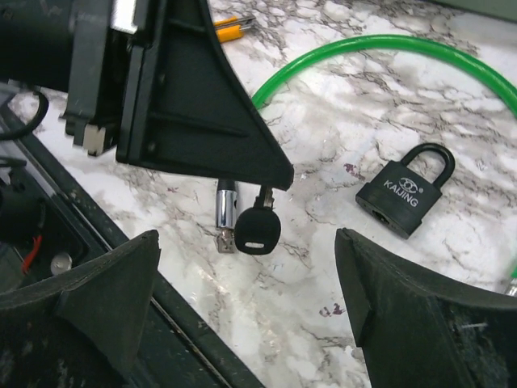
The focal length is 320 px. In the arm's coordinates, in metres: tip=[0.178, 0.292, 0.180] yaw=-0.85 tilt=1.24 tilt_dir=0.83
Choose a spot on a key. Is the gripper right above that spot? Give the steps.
Key: at (257, 225)
Going straight down, the gripper lands at: (270, 252)
Error right in the image ≈ -0.004 m
Error up in the image ≈ 0.013 m
Image right, in the arm's axes = (cos(yaw), sin(yaw)) = (cos(-0.85), sin(-0.85)) = (0.660, -0.751)
Image up, in the arm's axes = (-sin(yaw), cos(yaw)) = (0.751, 0.660)
Move = error right × image right + error up × image up = -0.004 × (0.660, -0.751) + 0.013 × (0.751, 0.660) = (0.007, 0.012) m
New position = tip + move = (0.178, 0.292) + (0.007, 0.012) = (0.185, 0.304) m
Distance to move = √(0.007² + 0.012²) = 0.014 m
Lined up (within 0.02 m)? 0.014 < 0.02, so yes
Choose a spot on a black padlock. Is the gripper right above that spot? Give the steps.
Black padlock: at (397, 197)
Going straight down, the gripper lands at: (270, 252)
Error right in the image ≈ 0.085 m
Error up in the image ≈ 0.059 m
Image right, in the arm's axes = (cos(yaw), sin(yaw)) = (cos(-0.85), sin(-0.85)) = (0.660, -0.751)
Image up, in the arm's axes = (-sin(yaw), cos(yaw)) = (0.751, 0.660)
Move = error right × image right + error up × image up = 0.085 × (0.660, -0.751) + 0.059 × (0.751, 0.660) = (0.100, -0.025) m
New position = tip + move = (0.178, 0.292) + (0.100, -0.025) = (0.278, 0.267) m
Distance to move = √(0.100² + (-0.025)²) = 0.103 m
Lined up (within 0.02 m)? 0.103 ≥ 0.02, so no
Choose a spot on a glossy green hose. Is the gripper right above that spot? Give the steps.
Glossy green hose: at (481, 72)
Going straight down, the gripper lands at: (270, 252)
Error right in the image ≈ 0.181 m
Error up in the image ≈ 0.180 m
Image right, in the arm's axes = (cos(yaw), sin(yaw)) = (cos(-0.85), sin(-0.85)) = (0.660, -0.751)
Image up, in the arm's axes = (-sin(yaw), cos(yaw)) = (0.751, 0.660)
Move = error right × image right + error up × image up = 0.181 × (0.660, -0.751) + 0.180 × (0.751, 0.660) = (0.255, -0.017) m
New position = tip + move = (0.178, 0.292) + (0.255, -0.017) = (0.433, 0.275) m
Distance to move = √(0.255² + (-0.017)²) = 0.256 m
Lined up (within 0.02 m)? 0.256 ≥ 0.02, so no
